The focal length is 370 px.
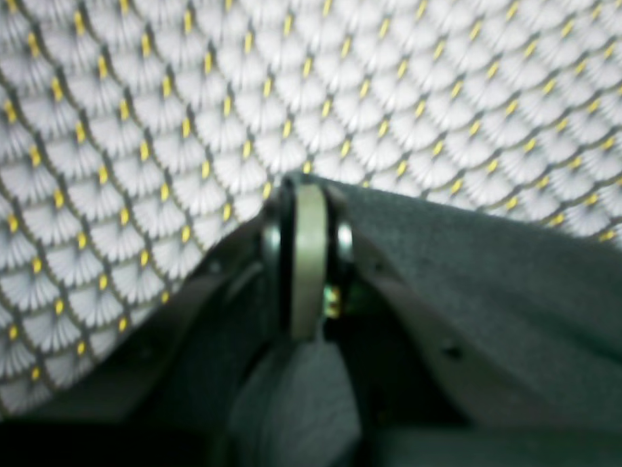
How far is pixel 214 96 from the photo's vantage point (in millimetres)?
230

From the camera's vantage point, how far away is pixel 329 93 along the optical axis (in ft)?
0.787

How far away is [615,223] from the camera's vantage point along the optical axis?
0.866 feet

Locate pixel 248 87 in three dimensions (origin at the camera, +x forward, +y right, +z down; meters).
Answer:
(0.233, -0.040, -0.093)

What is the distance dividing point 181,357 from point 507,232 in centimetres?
22.5

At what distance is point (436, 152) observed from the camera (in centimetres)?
24.8

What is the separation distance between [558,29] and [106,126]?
1.018ft

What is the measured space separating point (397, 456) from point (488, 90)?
0.269 m

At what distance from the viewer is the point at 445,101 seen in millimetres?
250

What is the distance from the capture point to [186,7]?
230mm

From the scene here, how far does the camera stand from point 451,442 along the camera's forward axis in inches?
1.58

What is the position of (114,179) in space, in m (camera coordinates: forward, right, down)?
(0.222, -0.122, -0.033)

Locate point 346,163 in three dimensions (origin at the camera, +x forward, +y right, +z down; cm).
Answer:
(24.1, 2.3, -4.5)

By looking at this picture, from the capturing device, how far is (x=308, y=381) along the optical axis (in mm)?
213

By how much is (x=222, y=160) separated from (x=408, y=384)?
0.633 feet

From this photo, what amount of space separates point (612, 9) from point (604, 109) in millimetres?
73

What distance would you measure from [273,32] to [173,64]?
0.067m

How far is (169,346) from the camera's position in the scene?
0.204 feet
